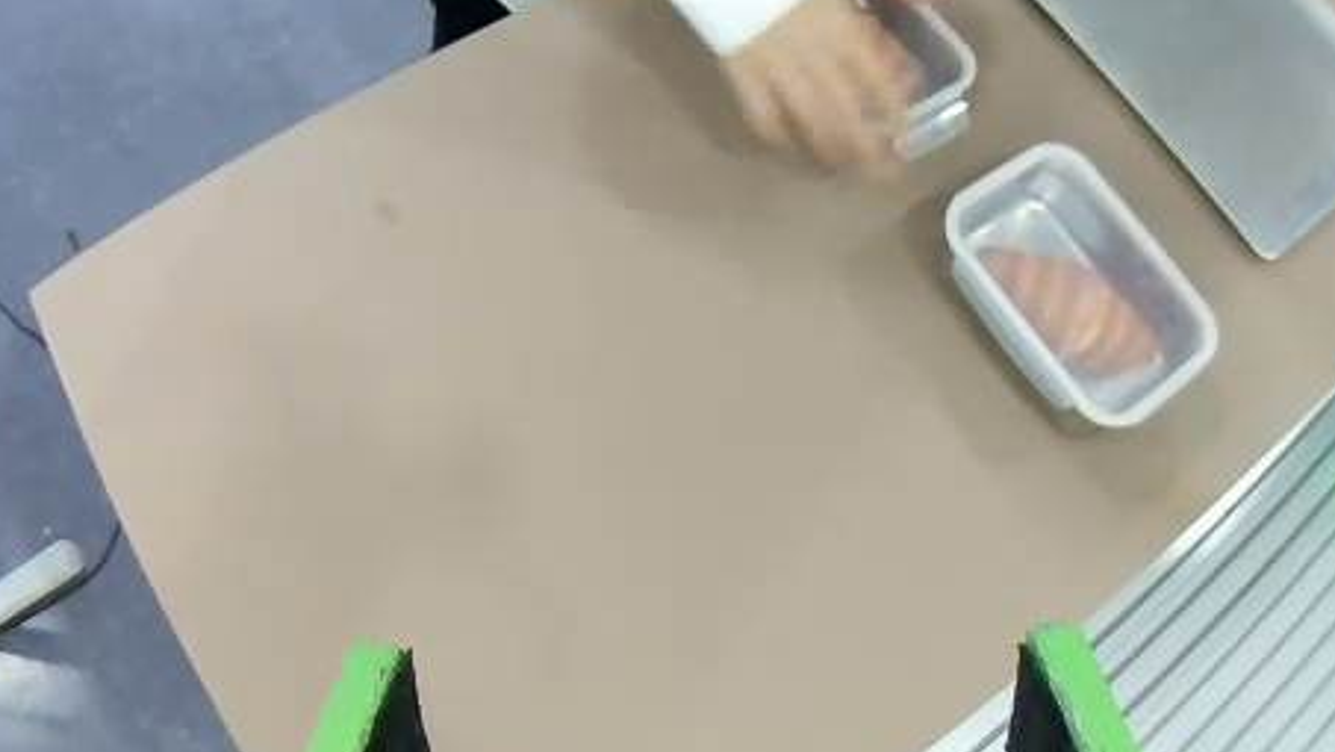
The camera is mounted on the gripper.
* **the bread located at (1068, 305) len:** 5 in.
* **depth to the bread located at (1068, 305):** 28 in.
